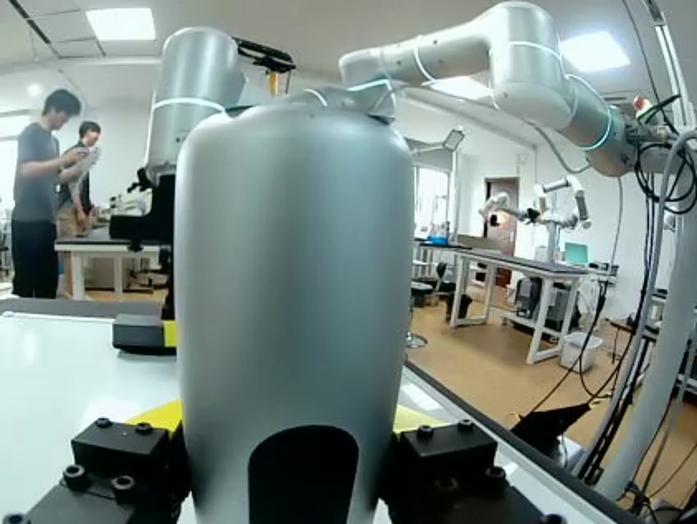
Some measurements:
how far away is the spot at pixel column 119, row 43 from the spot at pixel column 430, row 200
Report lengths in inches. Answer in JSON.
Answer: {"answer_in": 189.3}
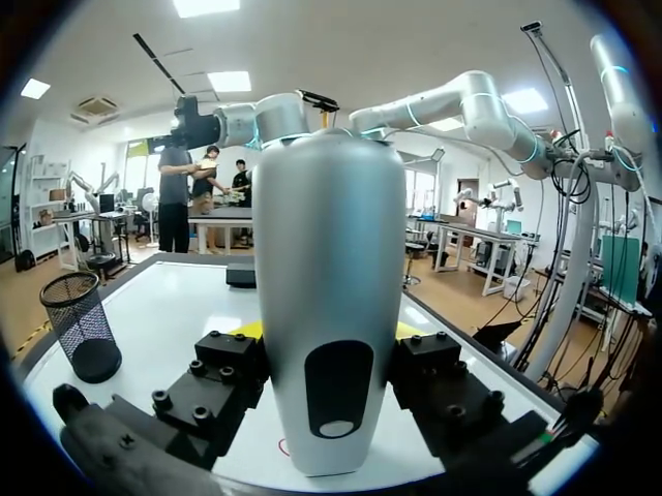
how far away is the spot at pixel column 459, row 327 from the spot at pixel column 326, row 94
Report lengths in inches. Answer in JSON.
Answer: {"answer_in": 139.3}
